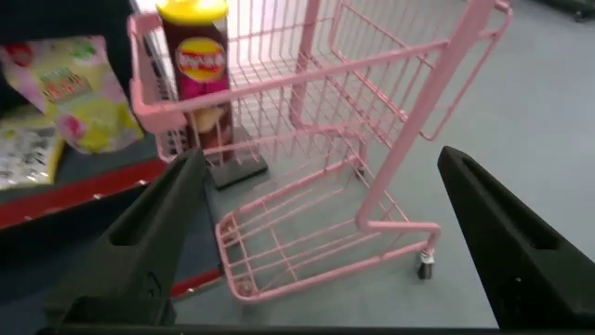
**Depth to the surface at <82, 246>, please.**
0.935 m.

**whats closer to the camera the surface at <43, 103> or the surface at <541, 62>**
The surface at <43, 103>.

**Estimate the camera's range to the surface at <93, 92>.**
0.547 m.

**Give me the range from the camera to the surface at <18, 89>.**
0.532 m.

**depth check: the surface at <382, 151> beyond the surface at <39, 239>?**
Yes.

